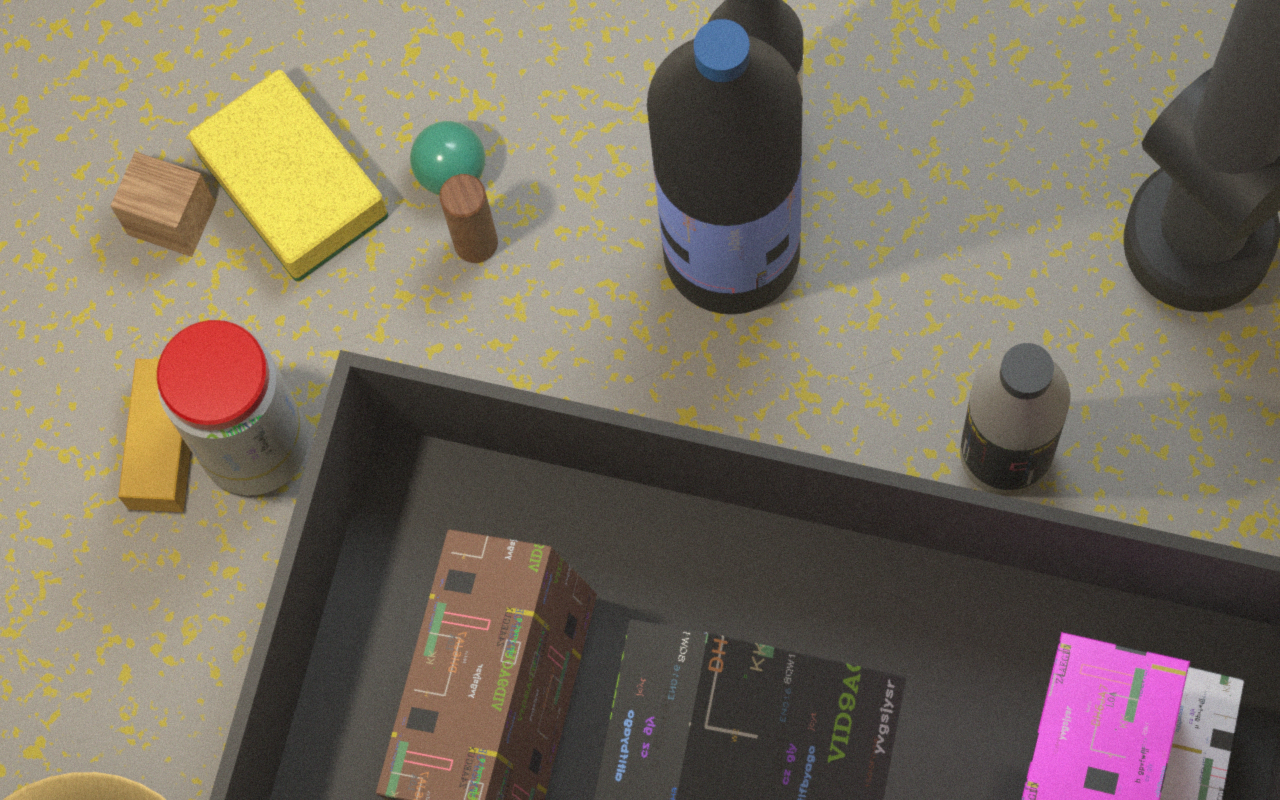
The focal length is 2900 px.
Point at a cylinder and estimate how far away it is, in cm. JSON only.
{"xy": [469, 218], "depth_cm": 178.9}
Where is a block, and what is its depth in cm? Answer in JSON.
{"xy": [163, 204], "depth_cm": 183.1}
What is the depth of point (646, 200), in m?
1.872
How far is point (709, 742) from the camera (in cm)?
150.5
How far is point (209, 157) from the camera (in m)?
1.856
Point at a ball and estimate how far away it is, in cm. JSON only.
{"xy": [446, 154], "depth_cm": 183.6}
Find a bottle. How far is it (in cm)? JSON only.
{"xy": [727, 168], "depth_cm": 162.0}
